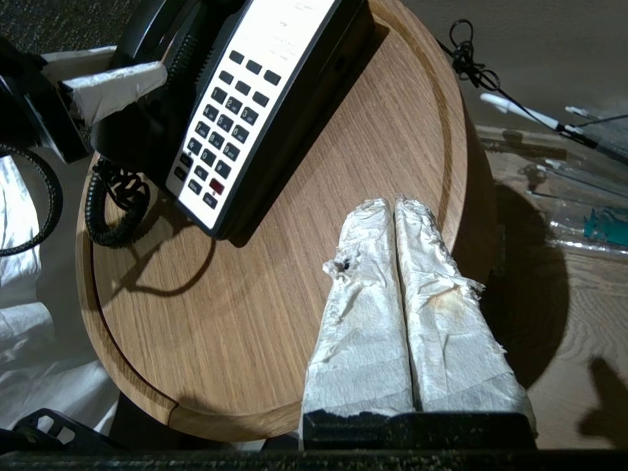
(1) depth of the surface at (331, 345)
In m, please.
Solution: Its depth is about 0.079 m.
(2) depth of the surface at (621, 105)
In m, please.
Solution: Its depth is about 0.538 m.
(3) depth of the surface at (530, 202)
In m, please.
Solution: Its depth is about 0.777 m.
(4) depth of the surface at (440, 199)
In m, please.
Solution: Its depth is about 0.273 m.
